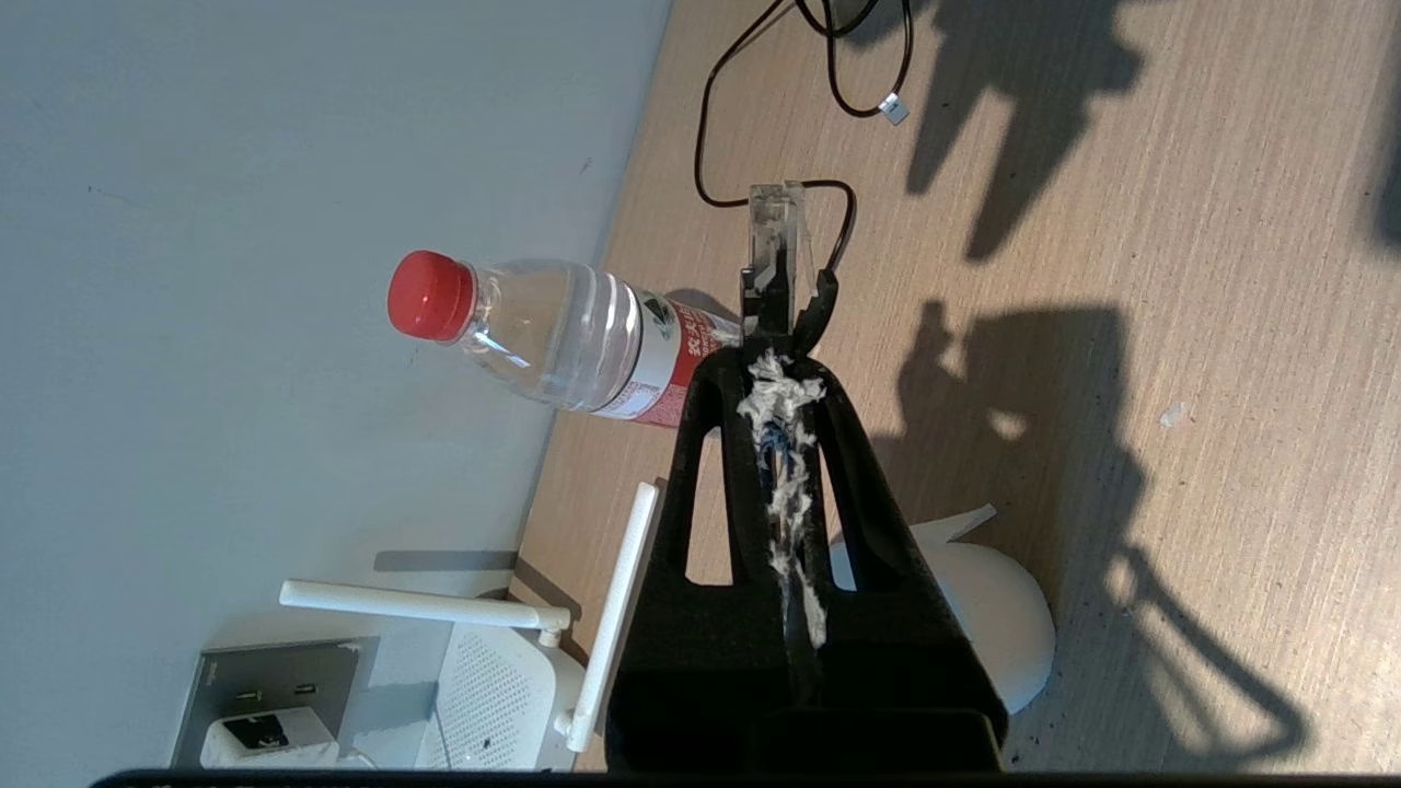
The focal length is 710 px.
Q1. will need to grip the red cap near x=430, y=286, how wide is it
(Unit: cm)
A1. roughly 3.2 centimetres

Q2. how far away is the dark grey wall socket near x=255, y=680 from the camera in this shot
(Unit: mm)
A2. Somewhere near 418 millimetres.

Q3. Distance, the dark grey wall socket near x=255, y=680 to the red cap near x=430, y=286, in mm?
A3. Just about 308 millimetres.

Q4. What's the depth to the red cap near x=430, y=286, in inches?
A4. I'd estimate 10.3 inches.

